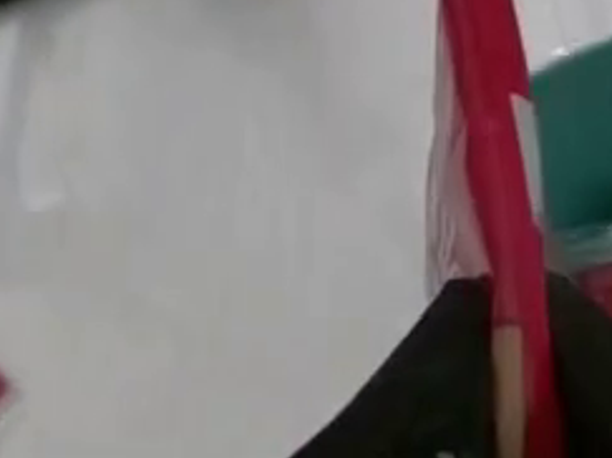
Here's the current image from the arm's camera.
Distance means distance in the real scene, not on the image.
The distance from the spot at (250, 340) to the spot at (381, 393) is 34.7 cm.
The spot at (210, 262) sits 44.6 cm from the camera.
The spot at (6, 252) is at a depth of 50.8 cm.
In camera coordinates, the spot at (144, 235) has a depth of 47.3 cm.
